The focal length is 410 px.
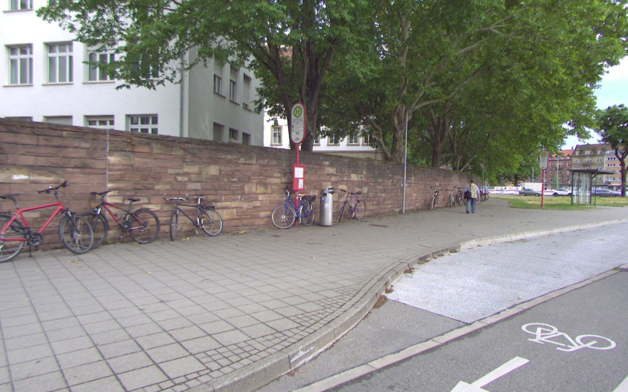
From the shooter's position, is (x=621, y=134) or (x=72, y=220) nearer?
(x=72, y=220)

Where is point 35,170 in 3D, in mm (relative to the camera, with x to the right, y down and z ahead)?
(-4943, -439, 7254)

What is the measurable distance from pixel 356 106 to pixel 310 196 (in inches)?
273

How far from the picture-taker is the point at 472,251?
9854 millimetres

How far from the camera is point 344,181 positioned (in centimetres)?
1478

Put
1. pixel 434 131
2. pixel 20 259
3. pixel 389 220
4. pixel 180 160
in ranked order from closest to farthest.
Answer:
1. pixel 20 259
2. pixel 180 160
3. pixel 389 220
4. pixel 434 131

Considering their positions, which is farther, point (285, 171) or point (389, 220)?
point (389, 220)

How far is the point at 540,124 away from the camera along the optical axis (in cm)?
2536

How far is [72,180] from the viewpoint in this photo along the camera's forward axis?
25.4ft

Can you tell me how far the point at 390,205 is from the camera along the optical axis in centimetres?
1770

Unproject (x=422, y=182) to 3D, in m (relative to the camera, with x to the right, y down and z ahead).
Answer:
(5.43, -0.67, 20.69)

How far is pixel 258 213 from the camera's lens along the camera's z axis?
11474 mm

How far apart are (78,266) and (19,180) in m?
2.16

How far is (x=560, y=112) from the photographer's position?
995 inches

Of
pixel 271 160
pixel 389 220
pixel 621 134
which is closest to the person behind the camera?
pixel 271 160

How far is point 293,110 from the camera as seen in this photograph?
12303 mm

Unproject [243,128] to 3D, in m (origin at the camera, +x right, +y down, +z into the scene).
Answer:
(-4.31, -3.98, 25.11)

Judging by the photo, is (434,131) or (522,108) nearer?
(522,108)

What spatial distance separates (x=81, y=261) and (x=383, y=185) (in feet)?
41.1

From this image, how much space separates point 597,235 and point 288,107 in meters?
11.1

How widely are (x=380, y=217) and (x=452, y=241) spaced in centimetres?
503

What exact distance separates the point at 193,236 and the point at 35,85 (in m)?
16.4

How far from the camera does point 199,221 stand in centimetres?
967
